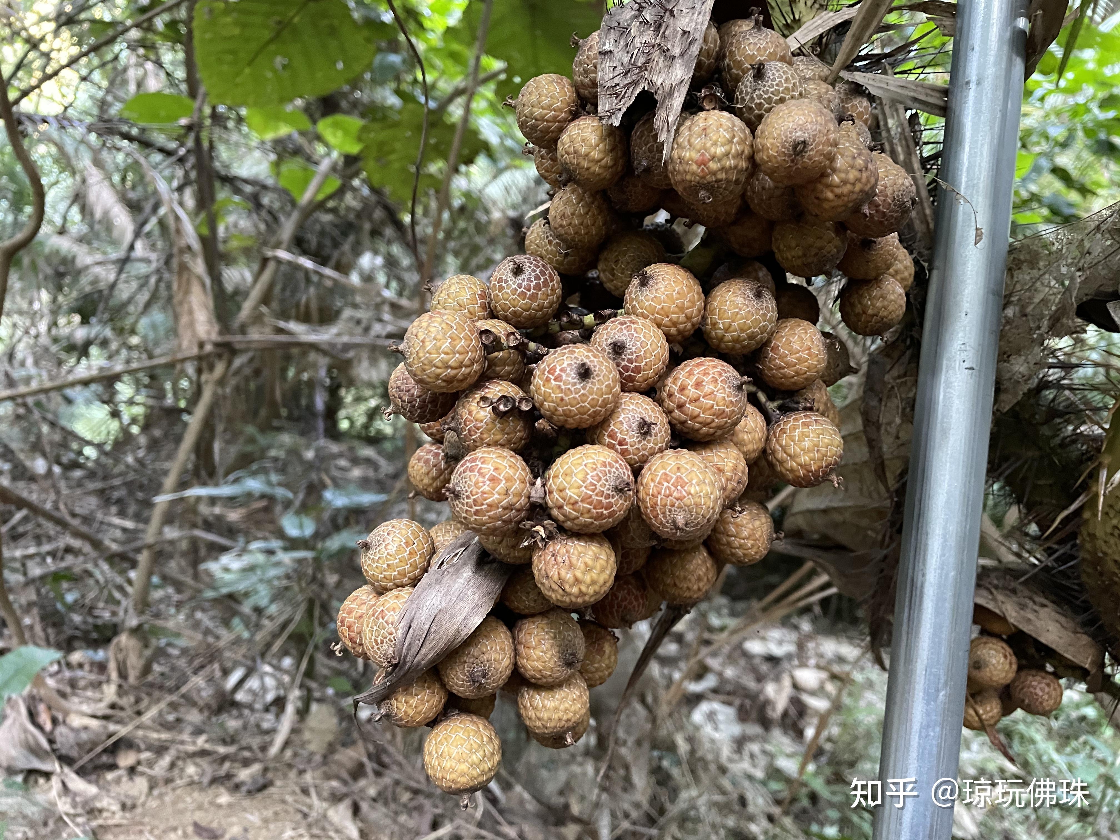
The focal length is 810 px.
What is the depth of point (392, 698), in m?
0.20
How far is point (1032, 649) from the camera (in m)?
0.29
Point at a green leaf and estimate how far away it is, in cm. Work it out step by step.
Location: (157, 109)
Edge pixels: (121, 110), (194, 107)
Apparent span = √((194 − 121)² + (110 − 107)²) = 73 px
True span ≈ 4.6 cm
Distance = focal length × true span / apparent span = 810 × 4.6 / 73 = 51.0 cm
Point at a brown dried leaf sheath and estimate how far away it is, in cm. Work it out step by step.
Location: (441, 612)
Edge pixels: (372, 704), (484, 551)
Apparent span = √((484 − 372)² + (704 − 551)²) = 190 px
True span ≈ 4.6 cm
Distance = focal length × true span / apparent span = 810 × 4.6 / 190 = 19.6 cm
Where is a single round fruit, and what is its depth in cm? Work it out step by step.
Location: (711, 158)
Edge pixels: (695, 203), (726, 112)
Apparent span = √((726 − 695)² + (203 − 112)²) = 96 px
True span ≈ 2.4 cm
Distance = focal length × true span / apparent span = 810 × 2.4 / 96 = 20.2 cm
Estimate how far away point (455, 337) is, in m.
0.20
